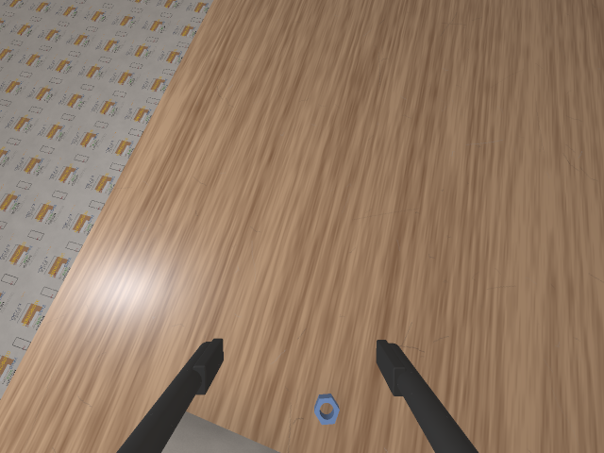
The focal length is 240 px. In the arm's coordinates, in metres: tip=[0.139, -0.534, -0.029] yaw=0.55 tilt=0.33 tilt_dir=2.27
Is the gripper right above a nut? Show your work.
Nut: at (329, 416)
Where the gripper would land: (303, 337)
Gap right in the picture ≈ 0.021 m
Gap up in the picture ≈ -0.053 m
Picture right, in the arm's axes = (cos(yaw), sin(yaw)) = (cos(0.55), sin(0.55)) = (0.853, 0.523)
Picture up, in the arm's axes = (-sin(yaw), cos(yaw)) = (-0.523, 0.853)
Move = gap right × picture right + gap up × picture up = 0.021 × (0.853, 0.523) + (-0.053) × (-0.523, 0.853) = (0.046, -0.034) m
Target = tip + move = (0.139, -0.534) + (0.046, -0.034) = (0.185, -0.568) m
Length of the move = √(0.046² + (-0.034)²) = 0.057 m
Lined up (within 0.02 m)? 0.057 ≥ 0.02, so no
